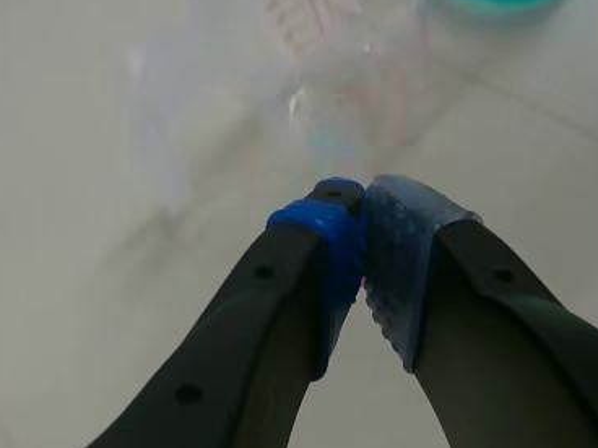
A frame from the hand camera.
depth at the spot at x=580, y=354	7.4 cm
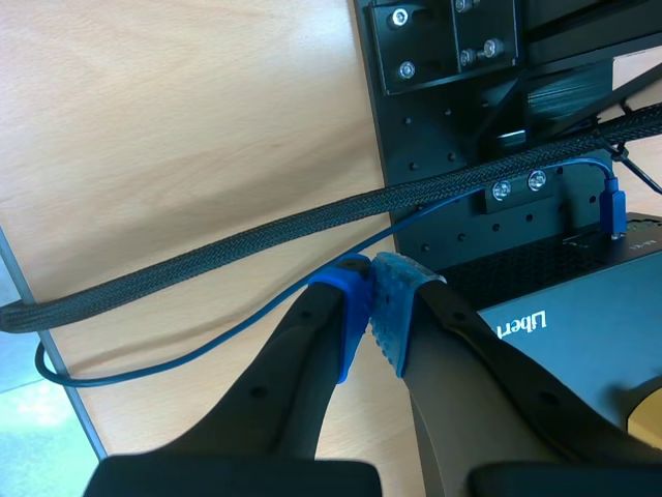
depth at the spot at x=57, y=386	27.8 cm
